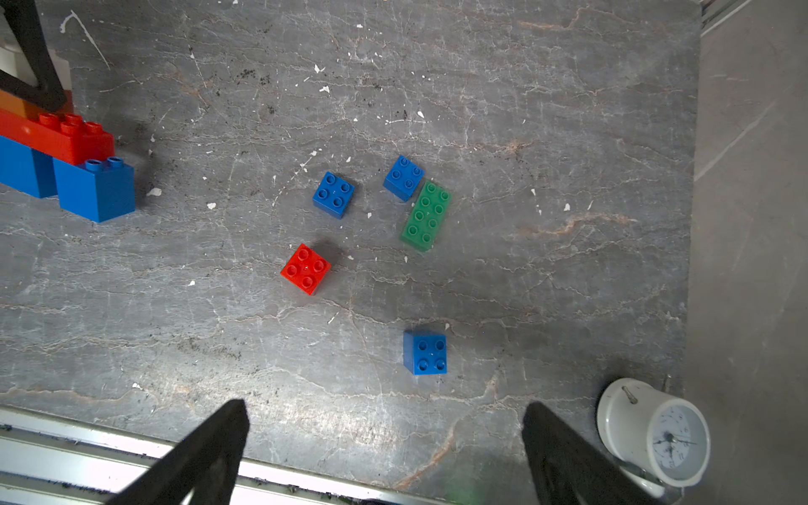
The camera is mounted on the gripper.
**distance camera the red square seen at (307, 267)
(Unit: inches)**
The estimated depth of the red square seen at (307, 267) from the camera is 9.8 in.

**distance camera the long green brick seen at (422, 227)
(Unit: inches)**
The estimated depth of the long green brick seen at (422, 227) from the camera is 11.6 in.

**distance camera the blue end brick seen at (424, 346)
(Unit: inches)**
The estimated depth of the blue end brick seen at (424, 346) from the camera is 10.1 in.

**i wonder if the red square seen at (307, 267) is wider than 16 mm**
yes

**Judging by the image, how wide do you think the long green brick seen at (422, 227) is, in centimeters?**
The long green brick seen at (422, 227) measures 3.3 cm across.

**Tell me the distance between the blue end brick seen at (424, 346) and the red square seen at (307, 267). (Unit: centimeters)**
Going straight from the blue end brick seen at (424, 346) to the red square seen at (307, 267) covers 12.4 cm.

